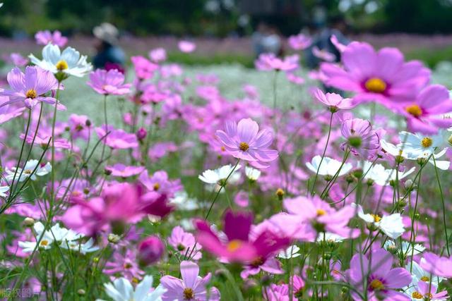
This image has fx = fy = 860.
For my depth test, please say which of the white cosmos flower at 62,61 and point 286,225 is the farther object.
white cosmos flower at 62,61
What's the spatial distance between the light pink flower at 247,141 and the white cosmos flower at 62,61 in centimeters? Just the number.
22.7
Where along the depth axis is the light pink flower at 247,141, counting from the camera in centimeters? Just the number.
94.6
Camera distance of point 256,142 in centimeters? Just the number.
95.0
